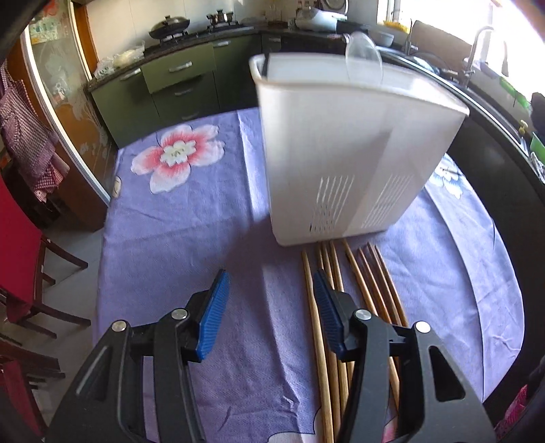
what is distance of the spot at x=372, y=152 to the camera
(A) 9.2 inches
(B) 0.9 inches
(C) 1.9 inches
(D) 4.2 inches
(D)
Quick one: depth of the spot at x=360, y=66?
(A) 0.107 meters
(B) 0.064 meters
(A)
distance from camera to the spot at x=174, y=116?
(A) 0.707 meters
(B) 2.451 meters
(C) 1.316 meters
(C)
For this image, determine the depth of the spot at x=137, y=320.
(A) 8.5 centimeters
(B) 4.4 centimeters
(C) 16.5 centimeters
(C)
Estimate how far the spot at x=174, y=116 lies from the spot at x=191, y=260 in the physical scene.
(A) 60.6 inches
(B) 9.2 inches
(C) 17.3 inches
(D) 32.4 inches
(A)
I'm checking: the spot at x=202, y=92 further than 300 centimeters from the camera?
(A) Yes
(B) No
(B)
